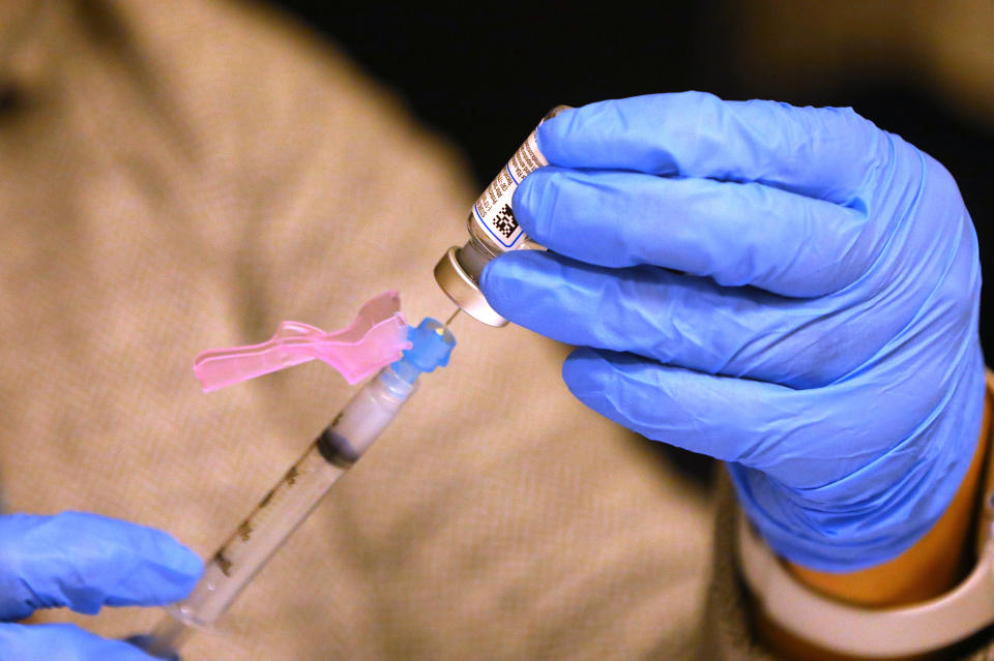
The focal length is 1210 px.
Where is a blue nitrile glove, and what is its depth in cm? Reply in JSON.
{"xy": [763, 307], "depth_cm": 18.2}
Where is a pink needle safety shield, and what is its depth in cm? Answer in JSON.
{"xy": [312, 344], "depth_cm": 20.0}
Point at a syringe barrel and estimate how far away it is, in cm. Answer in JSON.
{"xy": [286, 506], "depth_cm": 21.1}
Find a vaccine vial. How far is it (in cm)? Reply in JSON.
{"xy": [491, 234], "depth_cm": 18.8}
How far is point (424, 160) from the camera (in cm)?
26.0
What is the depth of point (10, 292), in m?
0.23
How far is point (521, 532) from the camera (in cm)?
24.3
